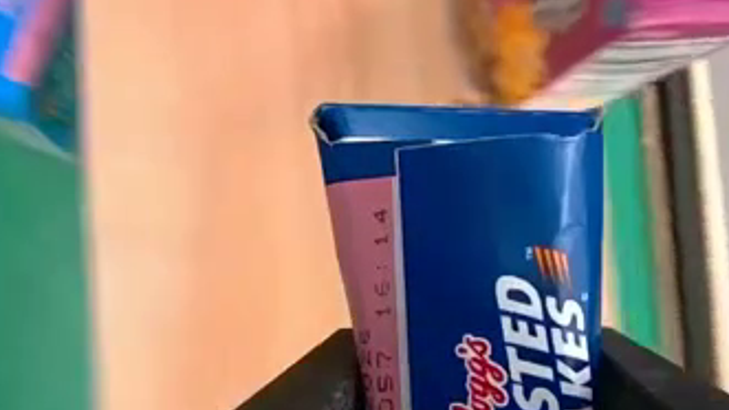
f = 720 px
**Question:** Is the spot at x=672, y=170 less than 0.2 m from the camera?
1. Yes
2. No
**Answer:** 2. No

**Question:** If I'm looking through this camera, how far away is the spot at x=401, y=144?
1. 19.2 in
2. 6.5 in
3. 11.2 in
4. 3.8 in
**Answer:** 4. 3.8 in

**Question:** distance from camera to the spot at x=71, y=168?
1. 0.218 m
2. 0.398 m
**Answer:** 2. 0.398 m

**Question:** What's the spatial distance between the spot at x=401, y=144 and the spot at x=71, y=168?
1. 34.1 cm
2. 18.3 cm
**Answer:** 1. 34.1 cm

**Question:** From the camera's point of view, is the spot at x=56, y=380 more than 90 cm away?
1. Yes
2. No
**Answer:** 2. No

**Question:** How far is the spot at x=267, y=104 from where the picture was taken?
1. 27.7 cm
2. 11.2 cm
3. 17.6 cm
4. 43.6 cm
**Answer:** 1. 27.7 cm

